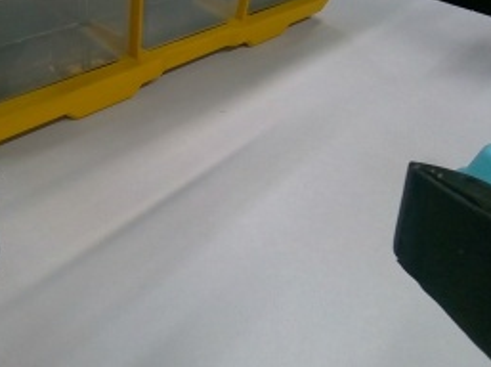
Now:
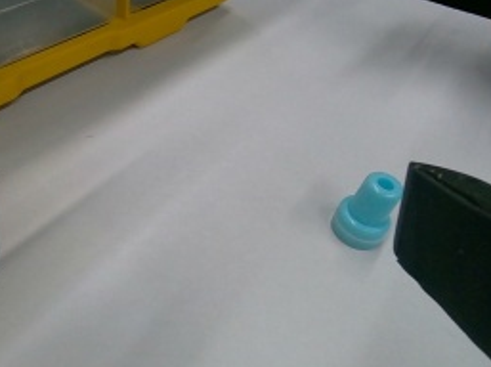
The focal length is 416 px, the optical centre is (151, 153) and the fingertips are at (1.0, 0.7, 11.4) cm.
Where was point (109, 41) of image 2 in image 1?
[229, 37]
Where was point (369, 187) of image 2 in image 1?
[487, 154]
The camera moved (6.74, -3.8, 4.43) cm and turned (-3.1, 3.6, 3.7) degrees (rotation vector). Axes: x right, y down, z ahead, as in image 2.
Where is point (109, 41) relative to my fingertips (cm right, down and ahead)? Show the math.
Same point in image 1: (229, 37)
Lens distortion: small
Corrected for the turn = (229, 37) rotated by (3.1, -3.6, -3.7) degrees = (195, 10)
Parallax in x = 195 - 109 = 86 px
Pixels from centre = 195 - 151 = 44 px
Depth = (focal length * move right - pixels from centre * move ahead) / parallax = (416 * 6.74 - 44 * 4.43) / 86 = (2803.84 - 194.92) / 86 = 2608.92 / 86 = 30.3 cm
Right of the camera = (x - centre x) * depth / focal length = (109 - 151) * 30.3 / 416 = -3.1 cm
Down from the camera = (y - centre y) * depth / focal length = (41 - 153) * 30.3 / 416 = -8.2 cm
Offset = (right, down, depth) - fingertips = (-3.1, -8.2, 30.3) - (1.0, 0.7, 11.4) = (-4.1, -8.9, 18.9) cm
Would closing now pinch that exact spot? no
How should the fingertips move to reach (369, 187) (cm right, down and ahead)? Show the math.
Same point in image 1: (487, 154)
Lens distortion: small
Corrected for the turn = (487, 154) rotated by (3.1, -3.6, -3.7) degrees = (445, 112)
Parallax in x = 445 - 369 = 76 px
Pixels from centre = 445 - 151 = 294 px
Depth = (focal length * move right - pixels from centre * move ahead) / parallax = (416 * 6.74 - 294 * 4.43) / 76 = (2803.84 - 1302.42) / 76 = 1501.42 / 76 = 19.8 cm
Right of the camera = (x - centre x) * depth / focal length = (369 - 151) * 19.8 / 416 = 10.4 cm
Down from the camera = (y - centre y) * depth / focal length = (187 - 153) * 19.8 / 416 = 1.6 cm
Offset = (right, down, depth) - fingertips = (10.4, 1.6, 19.8) - (1.0, 0.7, 11.4) = (9.4, 0.9, 8.4) cm
Would closing now pinch that exact spot? no
